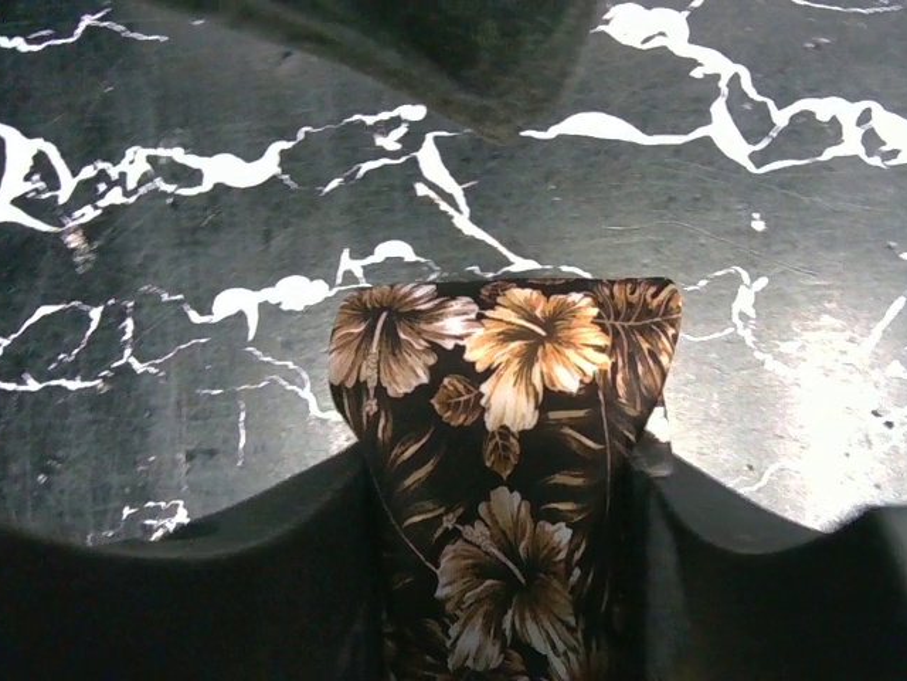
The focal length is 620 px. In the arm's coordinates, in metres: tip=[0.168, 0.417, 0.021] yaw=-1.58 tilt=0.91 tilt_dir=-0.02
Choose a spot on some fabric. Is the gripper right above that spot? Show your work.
Fabric: pixel (500, 375)
Where the gripper would land: (508, 419)
Error right in the picture ~ 0.000 m
Error up in the picture ~ 0.011 m
Picture right, in the arm's axes = (cos(yaw), sin(yaw)) = (cos(-1.58), sin(-1.58)) = (-0.009, -1.000)
Picture up, in the arm's axes = (-sin(yaw), cos(yaw)) = (1.000, -0.009)
Move = error right * picture right + error up * picture up = 0.000 * (-0.009, -1.000) + 0.011 * (1.000, -0.009) = (0.011, 0.000) m
New position = tip + move = (0.168, 0.417) + (0.011, 0.000) = (0.179, 0.417) m
Length of the move = sqrt(0.011**2 + 0.000**2) = 0.011 m
Lined up (within 0.02 m)? 0.011 < 0.02, so yes
